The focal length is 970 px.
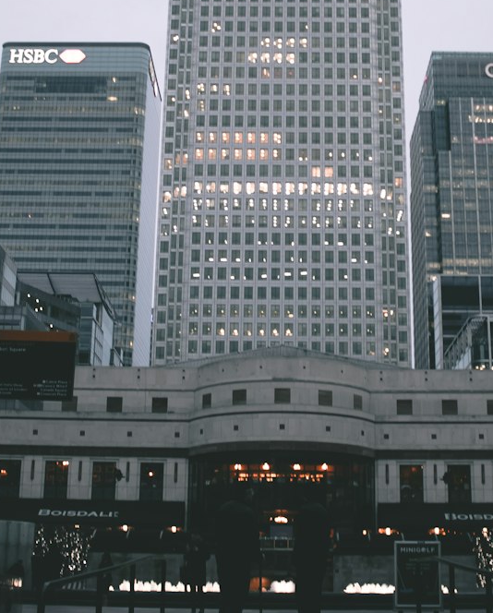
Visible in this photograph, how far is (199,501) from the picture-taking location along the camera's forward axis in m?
71.6

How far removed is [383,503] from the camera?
236 ft

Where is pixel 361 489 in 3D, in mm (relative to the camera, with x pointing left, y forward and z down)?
(-8418, 71644, 13346)

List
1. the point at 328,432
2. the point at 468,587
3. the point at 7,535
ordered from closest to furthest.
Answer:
the point at 7,535 → the point at 468,587 → the point at 328,432

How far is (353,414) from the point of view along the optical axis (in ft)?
236

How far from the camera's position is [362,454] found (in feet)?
236

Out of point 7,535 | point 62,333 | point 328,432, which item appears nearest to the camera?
point 7,535

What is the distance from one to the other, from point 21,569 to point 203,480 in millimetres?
53088

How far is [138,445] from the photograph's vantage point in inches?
2911

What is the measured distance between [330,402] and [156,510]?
14.7 meters

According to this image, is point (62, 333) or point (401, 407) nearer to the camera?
point (62, 333)

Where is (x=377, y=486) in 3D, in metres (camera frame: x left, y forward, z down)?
(-9.68, 72.45, 13.24)

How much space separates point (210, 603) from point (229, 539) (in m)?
22.2

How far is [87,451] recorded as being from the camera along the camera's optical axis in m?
73.4

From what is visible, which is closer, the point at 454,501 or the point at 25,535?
the point at 25,535

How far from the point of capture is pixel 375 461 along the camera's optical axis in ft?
239

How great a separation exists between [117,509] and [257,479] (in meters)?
10.2

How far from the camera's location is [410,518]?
231 ft

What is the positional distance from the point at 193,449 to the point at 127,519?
677 cm

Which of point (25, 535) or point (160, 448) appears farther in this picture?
point (160, 448)

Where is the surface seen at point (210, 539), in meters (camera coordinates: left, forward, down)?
(2.36, 67.03, 15.71)

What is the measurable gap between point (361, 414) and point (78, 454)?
21116 millimetres

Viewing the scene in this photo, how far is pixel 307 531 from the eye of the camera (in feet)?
51.2
